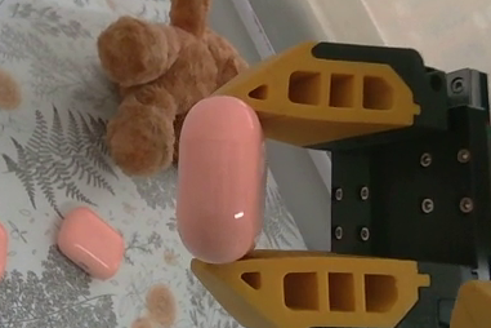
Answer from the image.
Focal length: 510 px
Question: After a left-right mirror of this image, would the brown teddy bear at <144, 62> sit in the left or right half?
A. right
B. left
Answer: A. right

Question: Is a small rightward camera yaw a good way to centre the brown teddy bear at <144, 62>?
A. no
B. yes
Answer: A. no

